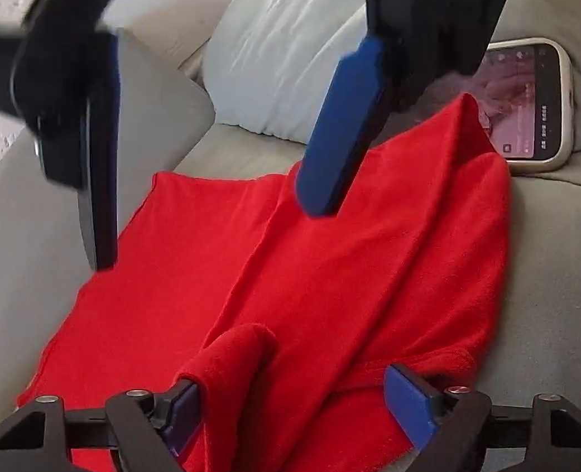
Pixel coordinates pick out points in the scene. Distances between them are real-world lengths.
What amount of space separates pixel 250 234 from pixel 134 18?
2.005 ft

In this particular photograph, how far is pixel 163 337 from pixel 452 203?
22.5 centimetres

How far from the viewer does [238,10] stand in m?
0.543

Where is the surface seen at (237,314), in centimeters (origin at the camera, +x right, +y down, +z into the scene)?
(-3.1, 4.6, 23.7)

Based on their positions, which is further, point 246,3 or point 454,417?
point 246,3

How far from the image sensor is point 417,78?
0.101 metres

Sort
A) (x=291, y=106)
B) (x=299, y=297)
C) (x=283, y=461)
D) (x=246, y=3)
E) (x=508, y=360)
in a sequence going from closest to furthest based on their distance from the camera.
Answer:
(x=508, y=360) → (x=283, y=461) → (x=299, y=297) → (x=291, y=106) → (x=246, y=3)

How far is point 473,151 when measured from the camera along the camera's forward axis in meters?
0.193

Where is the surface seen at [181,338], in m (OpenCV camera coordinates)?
(-0.077, 0.071, 0.273)

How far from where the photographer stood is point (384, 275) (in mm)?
174

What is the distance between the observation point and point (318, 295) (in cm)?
19.8

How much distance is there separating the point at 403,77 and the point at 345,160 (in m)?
0.031

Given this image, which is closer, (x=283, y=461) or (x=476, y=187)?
(x=283, y=461)

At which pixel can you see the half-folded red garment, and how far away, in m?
(322, 273), 0.209 m

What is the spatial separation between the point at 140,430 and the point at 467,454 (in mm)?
67

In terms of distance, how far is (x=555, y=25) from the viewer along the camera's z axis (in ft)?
0.567

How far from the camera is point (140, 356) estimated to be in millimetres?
300

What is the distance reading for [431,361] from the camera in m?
0.134
